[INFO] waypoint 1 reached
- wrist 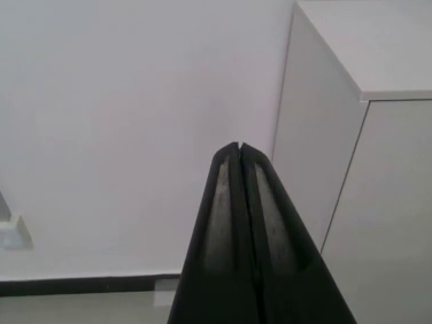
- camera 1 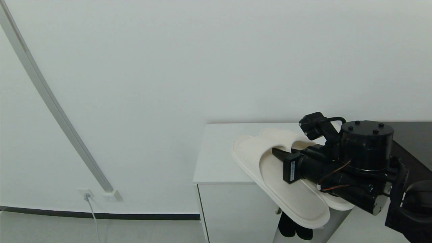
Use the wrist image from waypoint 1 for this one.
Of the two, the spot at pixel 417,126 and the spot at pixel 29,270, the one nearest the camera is the spot at pixel 417,126.
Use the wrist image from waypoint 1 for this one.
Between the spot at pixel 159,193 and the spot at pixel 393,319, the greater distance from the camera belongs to the spot at pixel 159,193.
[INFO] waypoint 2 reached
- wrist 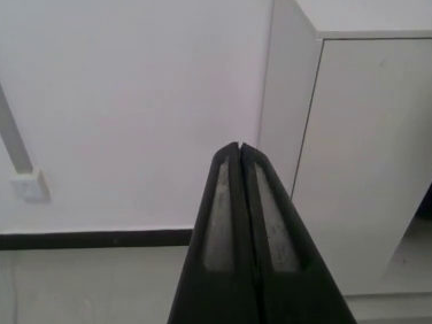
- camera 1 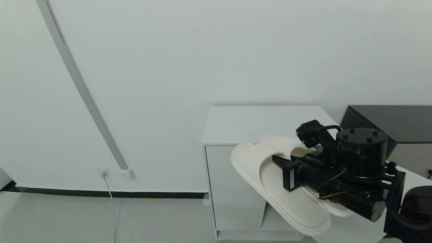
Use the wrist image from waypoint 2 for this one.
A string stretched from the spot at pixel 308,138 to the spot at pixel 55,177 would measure 60.7 cm.
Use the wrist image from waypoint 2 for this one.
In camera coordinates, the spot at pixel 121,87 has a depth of 71.0 cm.
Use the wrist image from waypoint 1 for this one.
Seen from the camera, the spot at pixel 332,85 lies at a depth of 36.5 cm.
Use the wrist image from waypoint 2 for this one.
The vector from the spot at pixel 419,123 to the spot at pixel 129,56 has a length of 47.7 cm.
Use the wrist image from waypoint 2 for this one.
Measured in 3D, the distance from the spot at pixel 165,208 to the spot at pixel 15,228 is 39.6 cm.
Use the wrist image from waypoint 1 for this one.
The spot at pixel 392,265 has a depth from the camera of 46.1 cm.
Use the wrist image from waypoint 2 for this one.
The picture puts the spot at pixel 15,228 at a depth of 95.8 cm.
